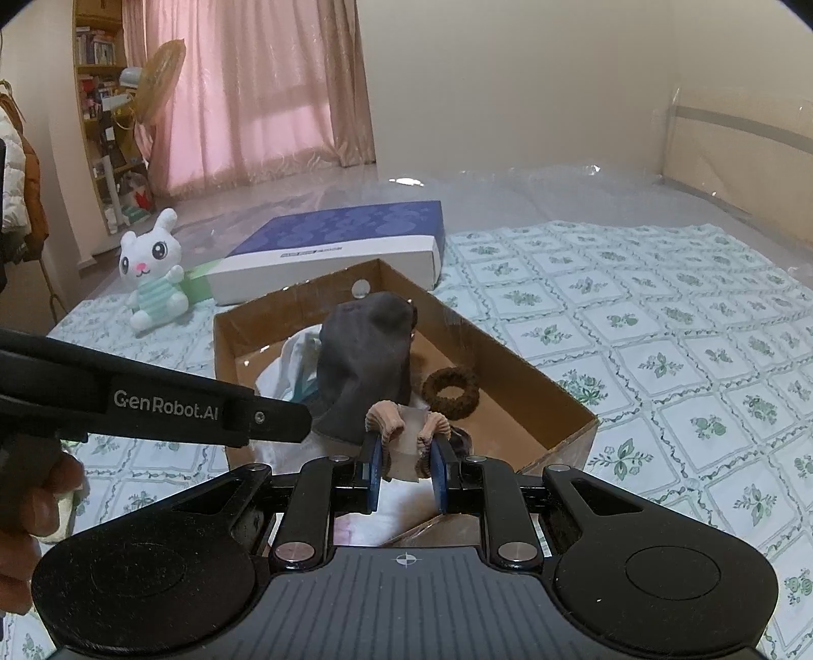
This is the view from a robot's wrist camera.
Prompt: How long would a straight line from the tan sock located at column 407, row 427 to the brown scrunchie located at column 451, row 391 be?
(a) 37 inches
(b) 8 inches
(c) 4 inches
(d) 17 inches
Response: b

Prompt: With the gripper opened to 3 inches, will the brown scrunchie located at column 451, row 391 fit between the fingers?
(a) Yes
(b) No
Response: a

